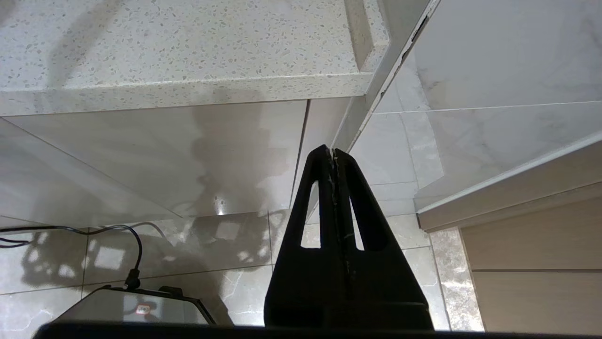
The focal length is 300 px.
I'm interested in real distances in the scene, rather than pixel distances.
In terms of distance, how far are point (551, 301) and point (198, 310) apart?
3.364ft

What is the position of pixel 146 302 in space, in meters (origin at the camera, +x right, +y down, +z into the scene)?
(-0.444, 0.372, 0.852)

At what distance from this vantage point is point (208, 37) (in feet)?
0.934

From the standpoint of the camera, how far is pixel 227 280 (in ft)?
3.828

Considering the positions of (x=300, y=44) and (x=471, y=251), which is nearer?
(x=300, y=44)

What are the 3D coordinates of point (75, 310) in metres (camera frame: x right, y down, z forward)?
(-0.607, 0.371, 0.802)

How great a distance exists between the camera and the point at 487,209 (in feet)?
2.679

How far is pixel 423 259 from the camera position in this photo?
3.649 feet

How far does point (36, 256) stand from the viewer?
111.4cm

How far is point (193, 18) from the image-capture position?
0.952 feet

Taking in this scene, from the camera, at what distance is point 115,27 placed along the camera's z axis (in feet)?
0.921

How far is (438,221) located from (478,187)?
25.3 cm

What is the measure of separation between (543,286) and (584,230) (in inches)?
9.38

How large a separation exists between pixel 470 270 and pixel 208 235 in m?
1.020

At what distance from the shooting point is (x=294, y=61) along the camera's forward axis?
11.16 inches

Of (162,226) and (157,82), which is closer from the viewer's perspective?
(157,82)

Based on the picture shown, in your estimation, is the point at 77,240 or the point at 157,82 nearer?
the point at 157,82

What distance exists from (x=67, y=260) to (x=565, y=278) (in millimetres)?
1629

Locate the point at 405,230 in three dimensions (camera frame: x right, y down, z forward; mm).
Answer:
(382, 221, 1128)

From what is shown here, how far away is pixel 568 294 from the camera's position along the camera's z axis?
2.674 ft

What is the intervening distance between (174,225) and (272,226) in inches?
15.11
